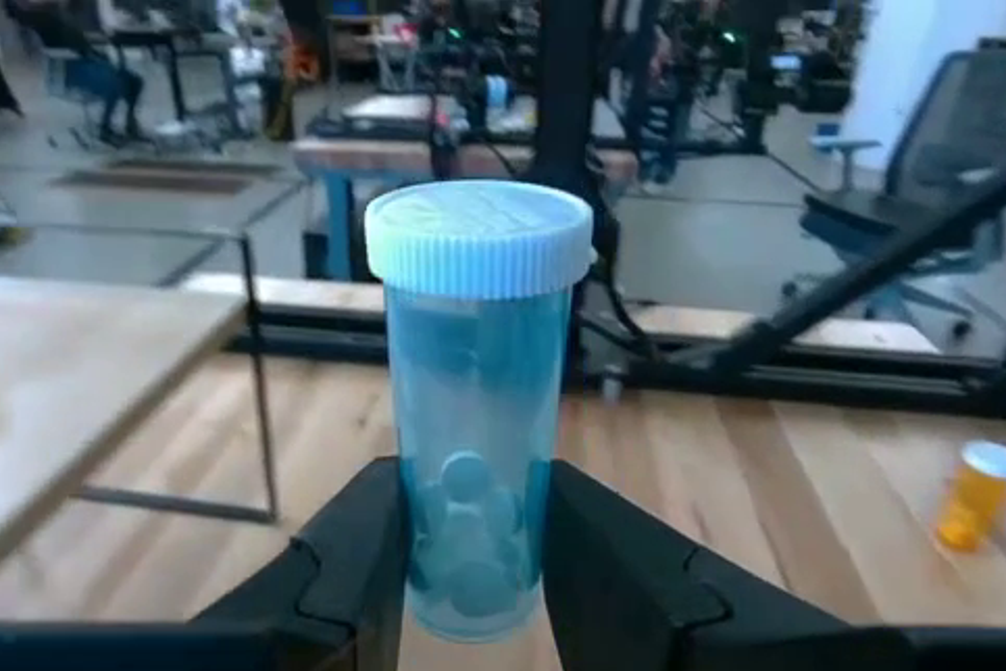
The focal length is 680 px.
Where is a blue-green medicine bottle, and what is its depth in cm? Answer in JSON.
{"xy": [471, 419], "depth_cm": 8.6}
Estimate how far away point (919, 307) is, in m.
2.615
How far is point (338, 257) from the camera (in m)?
1.640
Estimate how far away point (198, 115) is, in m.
5.180
